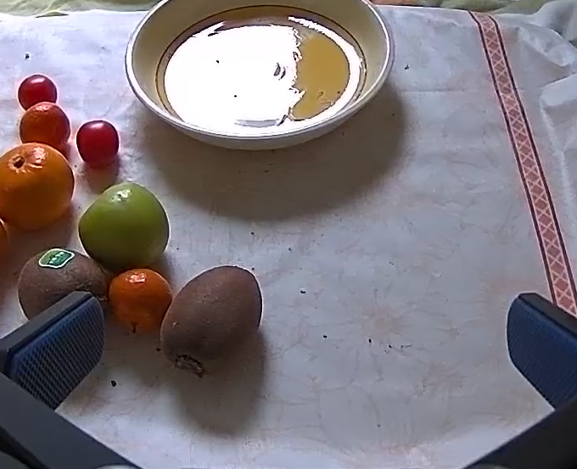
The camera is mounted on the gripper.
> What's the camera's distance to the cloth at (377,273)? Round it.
0.38 m.
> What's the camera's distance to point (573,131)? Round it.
0.43 m.
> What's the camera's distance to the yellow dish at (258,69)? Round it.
0.48 m.
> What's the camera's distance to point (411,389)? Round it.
0.34 m.
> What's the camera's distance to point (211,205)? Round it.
0.41 m.
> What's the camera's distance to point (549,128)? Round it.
0.44 m.
